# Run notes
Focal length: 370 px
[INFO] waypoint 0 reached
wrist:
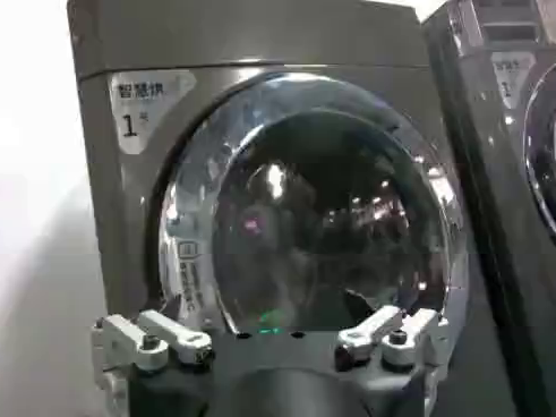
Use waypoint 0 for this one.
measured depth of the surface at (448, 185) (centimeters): 66.7
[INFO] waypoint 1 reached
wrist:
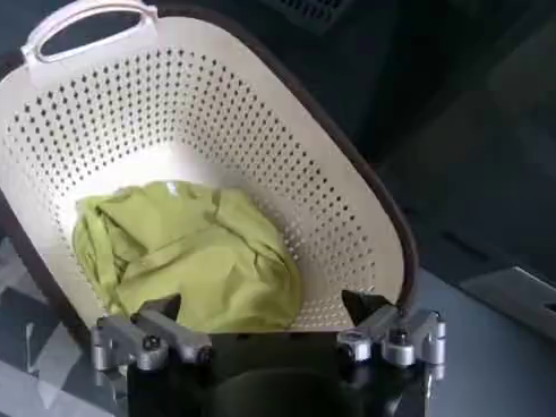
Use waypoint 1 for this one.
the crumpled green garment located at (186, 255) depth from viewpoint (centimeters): 44.9
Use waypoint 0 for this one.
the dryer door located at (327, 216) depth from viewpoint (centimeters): 65.4
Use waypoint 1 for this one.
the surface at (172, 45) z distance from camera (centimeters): 42.0
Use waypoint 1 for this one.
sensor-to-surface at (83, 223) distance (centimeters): 45.1
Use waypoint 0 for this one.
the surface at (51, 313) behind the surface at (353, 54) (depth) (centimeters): 48.7
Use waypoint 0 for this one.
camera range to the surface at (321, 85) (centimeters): 61.6
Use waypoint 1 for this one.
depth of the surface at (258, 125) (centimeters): 45.8
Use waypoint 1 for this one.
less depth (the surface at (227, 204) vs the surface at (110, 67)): surface at (110, 67)
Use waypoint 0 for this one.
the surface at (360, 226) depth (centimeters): 66.3
